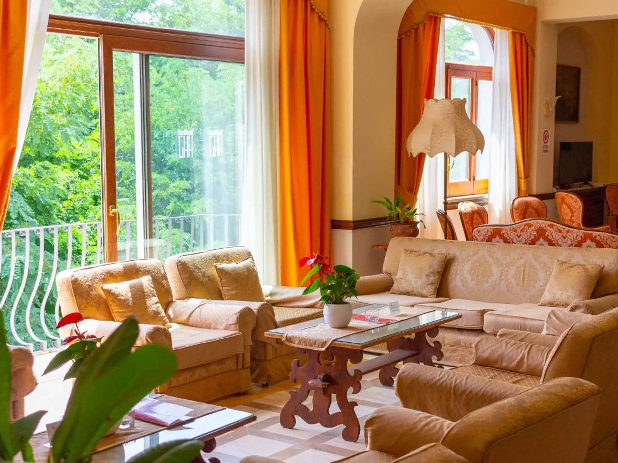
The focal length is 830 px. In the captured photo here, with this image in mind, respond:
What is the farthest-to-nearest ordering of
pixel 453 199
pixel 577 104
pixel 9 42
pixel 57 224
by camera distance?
pixel 577 104, pixel 453 199, pixel 57 224, pixel 9 42

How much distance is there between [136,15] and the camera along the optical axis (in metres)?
5.74

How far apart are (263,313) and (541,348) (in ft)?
6.20

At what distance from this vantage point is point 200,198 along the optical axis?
6.29m

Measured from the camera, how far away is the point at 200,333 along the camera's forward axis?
16.5 ft

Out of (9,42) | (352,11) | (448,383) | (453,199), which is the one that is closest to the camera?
(448,383)

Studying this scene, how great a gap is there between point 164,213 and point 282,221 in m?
1.10

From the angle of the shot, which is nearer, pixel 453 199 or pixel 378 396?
pixel 378 396

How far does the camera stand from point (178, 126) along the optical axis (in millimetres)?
6092

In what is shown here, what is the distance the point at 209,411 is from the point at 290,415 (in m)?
1.14

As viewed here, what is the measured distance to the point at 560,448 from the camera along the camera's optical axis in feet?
7.64

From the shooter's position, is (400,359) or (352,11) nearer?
(400,359)

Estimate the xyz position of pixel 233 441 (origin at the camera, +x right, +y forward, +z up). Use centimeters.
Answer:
(-40, 435, -111)

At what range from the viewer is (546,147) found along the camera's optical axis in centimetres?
992

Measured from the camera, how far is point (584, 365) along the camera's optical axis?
10.7ft

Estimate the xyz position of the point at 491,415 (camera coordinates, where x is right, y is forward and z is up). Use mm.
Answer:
(477, 2156, -480)

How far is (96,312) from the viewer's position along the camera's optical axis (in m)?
4.88

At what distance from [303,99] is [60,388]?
9.88 feet

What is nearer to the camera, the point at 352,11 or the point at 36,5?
the point at 36,5

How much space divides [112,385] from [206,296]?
15.0 ft

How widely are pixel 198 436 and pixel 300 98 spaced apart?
4052 mm

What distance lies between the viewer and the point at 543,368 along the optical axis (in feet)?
11.1

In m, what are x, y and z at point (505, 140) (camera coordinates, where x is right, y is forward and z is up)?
(2.19, 9.26, 1.02)
